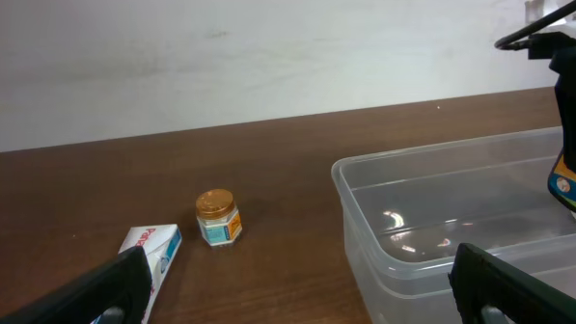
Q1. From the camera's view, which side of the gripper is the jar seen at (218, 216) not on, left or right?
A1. right

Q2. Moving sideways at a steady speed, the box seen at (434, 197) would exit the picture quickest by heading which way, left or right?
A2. right

